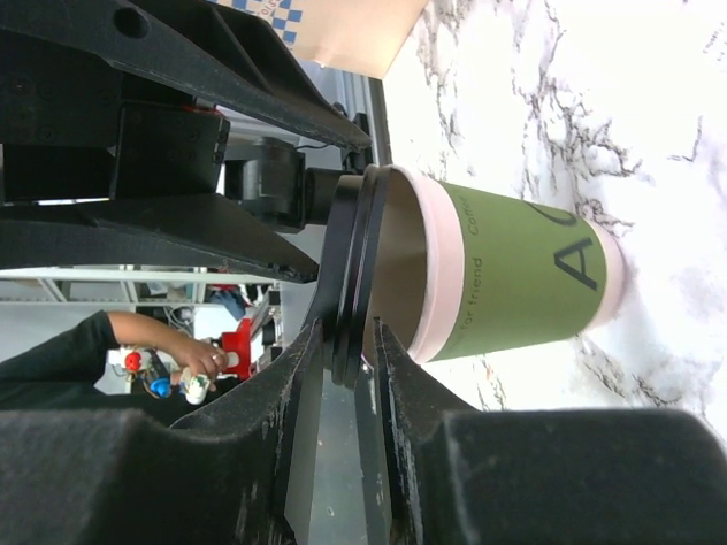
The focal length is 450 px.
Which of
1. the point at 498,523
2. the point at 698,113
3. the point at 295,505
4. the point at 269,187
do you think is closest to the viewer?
the point at 498,523

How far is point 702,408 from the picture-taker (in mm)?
174

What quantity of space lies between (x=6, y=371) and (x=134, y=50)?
108.3 centimetres

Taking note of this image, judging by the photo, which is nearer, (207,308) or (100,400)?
(100,400)

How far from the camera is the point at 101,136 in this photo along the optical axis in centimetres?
17.2

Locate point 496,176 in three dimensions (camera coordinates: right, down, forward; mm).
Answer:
(88, -63, 298)

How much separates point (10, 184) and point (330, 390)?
1.602ft

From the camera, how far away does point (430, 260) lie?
0.152 m

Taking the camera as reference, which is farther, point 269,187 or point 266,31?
point 269,187

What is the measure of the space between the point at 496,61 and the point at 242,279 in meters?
1.942

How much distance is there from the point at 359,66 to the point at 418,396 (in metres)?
0.440

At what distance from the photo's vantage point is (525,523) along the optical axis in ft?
0.095

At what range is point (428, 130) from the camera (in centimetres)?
38.3

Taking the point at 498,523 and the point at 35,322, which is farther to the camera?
the point at 35,322

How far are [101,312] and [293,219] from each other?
3.206ft

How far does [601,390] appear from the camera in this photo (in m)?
0.217

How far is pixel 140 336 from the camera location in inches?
46.64

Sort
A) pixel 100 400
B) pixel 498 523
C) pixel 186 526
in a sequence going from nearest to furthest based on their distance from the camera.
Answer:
1. pixel 498 523
2. pixel 186 526
3. pixel 100 400

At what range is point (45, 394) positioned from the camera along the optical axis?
95.4 cm

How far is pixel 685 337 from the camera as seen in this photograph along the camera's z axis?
7.11 inches

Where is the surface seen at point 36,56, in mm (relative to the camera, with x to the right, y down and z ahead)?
(-106, -70, 145)

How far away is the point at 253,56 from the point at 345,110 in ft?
1.379

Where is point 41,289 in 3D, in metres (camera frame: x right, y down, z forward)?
(-1.533, 0.080, 2.140)
